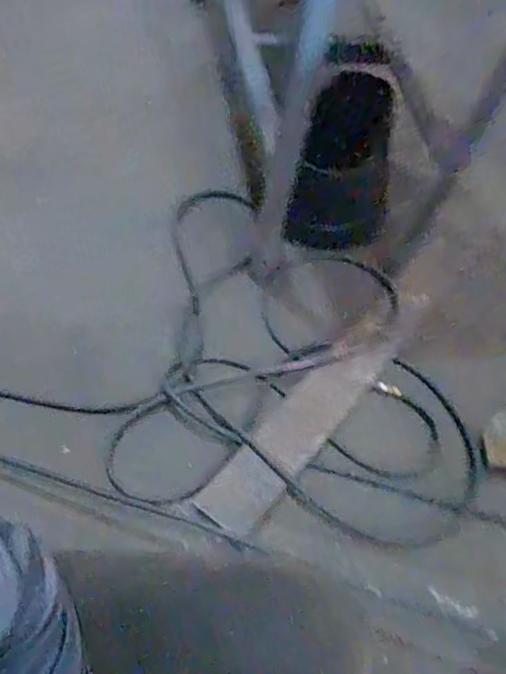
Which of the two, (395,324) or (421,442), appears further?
(395,324)

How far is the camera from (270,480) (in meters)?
0.820

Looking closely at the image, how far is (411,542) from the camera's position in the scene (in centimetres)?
82.0

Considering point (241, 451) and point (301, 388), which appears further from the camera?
point (301, 388)

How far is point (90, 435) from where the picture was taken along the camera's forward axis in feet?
2.758

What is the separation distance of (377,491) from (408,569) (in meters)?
0.138

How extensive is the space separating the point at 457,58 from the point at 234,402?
759 millimetres

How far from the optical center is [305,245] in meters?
1.182

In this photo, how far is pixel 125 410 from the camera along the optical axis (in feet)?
2.866

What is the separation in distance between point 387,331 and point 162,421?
1.657ft

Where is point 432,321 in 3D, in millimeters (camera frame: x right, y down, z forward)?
(356, -10, 1096)

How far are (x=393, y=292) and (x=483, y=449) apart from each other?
1.224 feet

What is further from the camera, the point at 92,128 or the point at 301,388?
the point at 92,128

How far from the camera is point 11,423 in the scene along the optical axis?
84.1cm

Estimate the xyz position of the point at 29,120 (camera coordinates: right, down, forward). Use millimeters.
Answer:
(-633, -578, 1469)

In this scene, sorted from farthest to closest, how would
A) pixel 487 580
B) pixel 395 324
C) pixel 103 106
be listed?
pixel 103 106 → pixel 395 324 → pixel 487 580

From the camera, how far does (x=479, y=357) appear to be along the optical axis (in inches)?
41.10

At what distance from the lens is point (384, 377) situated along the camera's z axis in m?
1.002

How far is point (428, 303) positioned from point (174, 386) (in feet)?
1.863

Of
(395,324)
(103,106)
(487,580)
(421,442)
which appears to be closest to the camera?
(487,580)

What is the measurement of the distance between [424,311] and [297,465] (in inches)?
17.98

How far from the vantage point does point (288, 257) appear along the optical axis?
45.66 inches

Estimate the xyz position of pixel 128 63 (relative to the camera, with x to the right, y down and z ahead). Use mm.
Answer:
(-338, -676, 1429)
